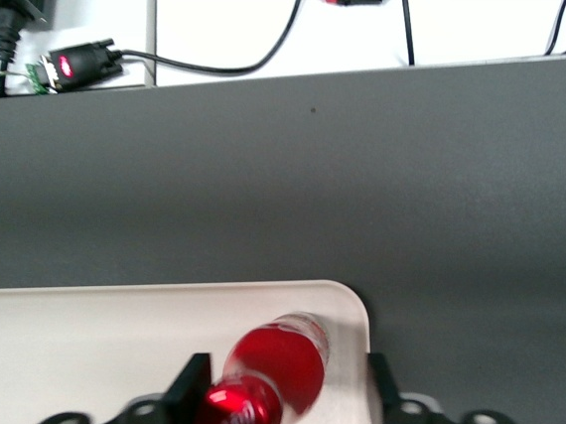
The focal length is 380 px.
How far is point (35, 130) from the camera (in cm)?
34.9
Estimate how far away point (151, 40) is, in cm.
36.3
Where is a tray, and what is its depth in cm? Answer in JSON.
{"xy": [78, 350], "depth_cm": 32.0}
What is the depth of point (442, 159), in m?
0.32
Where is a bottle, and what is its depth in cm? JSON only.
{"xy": [270, 382], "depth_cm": 12.9}
